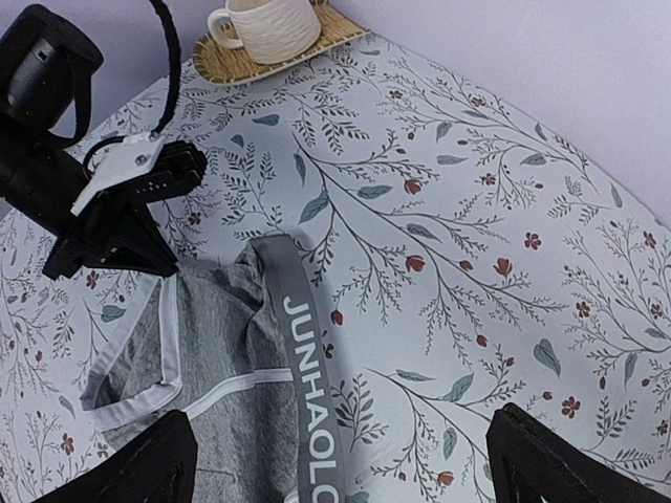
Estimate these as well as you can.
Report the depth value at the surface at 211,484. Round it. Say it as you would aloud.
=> Twenty-one centimetres.
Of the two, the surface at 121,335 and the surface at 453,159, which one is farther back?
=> The surface at 453,159.
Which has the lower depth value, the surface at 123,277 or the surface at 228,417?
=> The surface at 228,417.
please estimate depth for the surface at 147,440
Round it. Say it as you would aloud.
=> Seven centimetres.
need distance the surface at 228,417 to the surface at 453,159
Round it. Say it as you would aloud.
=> Twenty-nine centimetres.
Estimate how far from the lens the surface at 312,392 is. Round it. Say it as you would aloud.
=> Twenty-four centimetres.
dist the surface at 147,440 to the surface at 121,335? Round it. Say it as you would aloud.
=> Twenty-five centimetres.
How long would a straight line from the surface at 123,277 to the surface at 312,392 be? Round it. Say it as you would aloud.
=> Twenty-one centimetres.
